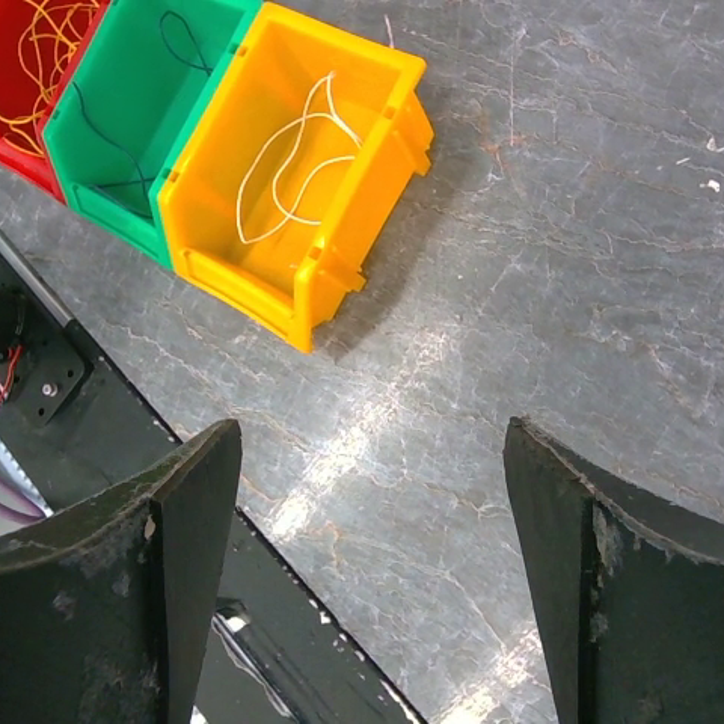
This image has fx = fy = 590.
Please, the length of the yellow plastic bin at column 282, row 59? (Unit: inches)
Answer:
7.2 inches.
Find the true width of the yellow plastic bin at column 282, row 59. (Unit: inches)
Answer:
5.1 inches.
